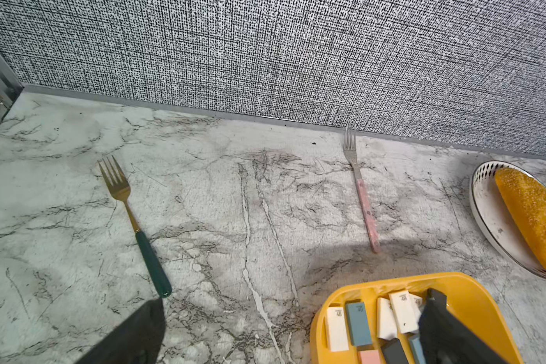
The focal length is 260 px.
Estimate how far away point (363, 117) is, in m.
0.509
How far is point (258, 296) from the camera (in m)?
0.324
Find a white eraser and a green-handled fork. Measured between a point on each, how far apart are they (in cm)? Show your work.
White eraser: at (385, 316), depth ≈ 32.7 cm
Green-handled fork: at (115, 179), depth ≈ 35.0 cm
Gap across the image ≈ 38.7 cm
Depth gap = 35.0 - 32.7 = 2.3 cm
Distance = √(gap across the image² + depth gap²) = √(38.7² + 2.3²) = 38.8 cm
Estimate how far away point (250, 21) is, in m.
0.365
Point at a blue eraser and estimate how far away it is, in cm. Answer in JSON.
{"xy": [354, 308], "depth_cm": 32.0}
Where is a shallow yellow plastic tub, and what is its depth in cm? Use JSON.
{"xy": [471, 304], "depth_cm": 33.7}
